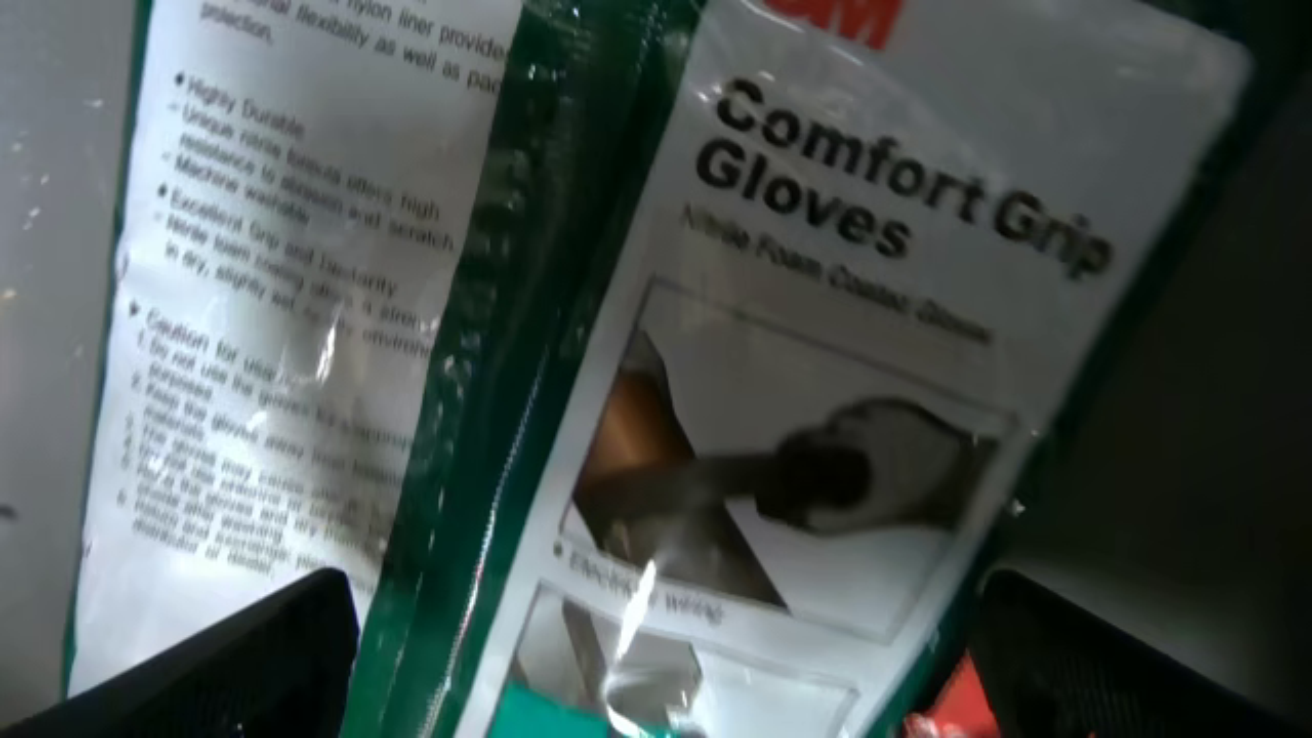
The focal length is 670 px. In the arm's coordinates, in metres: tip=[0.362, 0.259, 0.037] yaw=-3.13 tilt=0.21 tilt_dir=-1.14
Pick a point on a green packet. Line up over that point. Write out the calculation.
Green packet: pixel (917, 193)
Spot straight below the gripper: (656, 591)
Error right in the picture ≈ 0.032 m
Error up in the picture ≈ 0.058 m
Picture right, in the arm's axes = (cos(yaw), sin(yaw)) = (cos(-3.13), sin(-3.13)) = (-1.000, -0.012)
Picture up, in the arm's axes = (-sin(yaw), cos(yaw)) = (0.012, -1.000)
Move = error right * picture right + error up * picture up = 0.032 * (-1.000, -0.012) + 0.058 * (0.012, -1.000) = (-0.031, -0.058) m
Goal = tip + move = (0.362, 0.259) + (-0.031, -0.058) = (0.331, 0.201) m
Length of the move = sqrt((-0.031)^2 + (-0.058)^2) = 0.066 m
Lined up before the move (within 0.02 m)? 0.066 >= 0.02, so no
